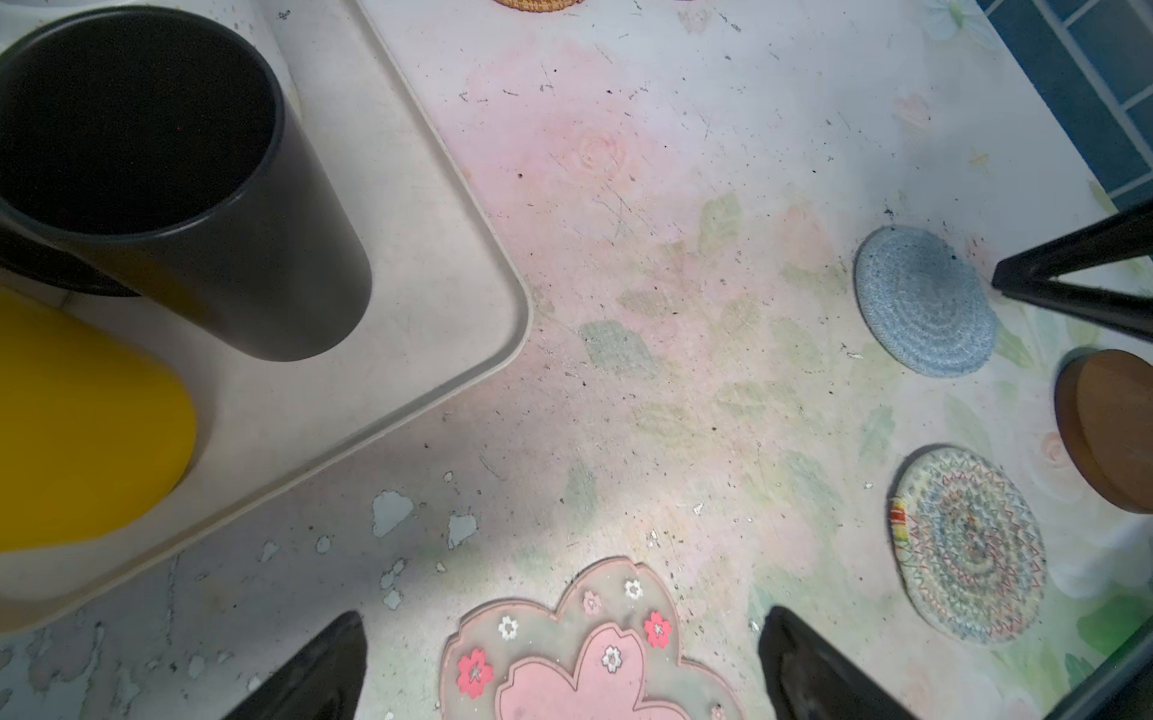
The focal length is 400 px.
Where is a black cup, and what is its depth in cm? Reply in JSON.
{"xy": [162, 173], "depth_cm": 16.6}
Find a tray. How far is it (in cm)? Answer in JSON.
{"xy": [442, 331], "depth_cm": 22.1}
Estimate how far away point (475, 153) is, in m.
0.254
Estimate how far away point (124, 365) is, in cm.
15.4
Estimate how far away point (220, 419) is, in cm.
19.4
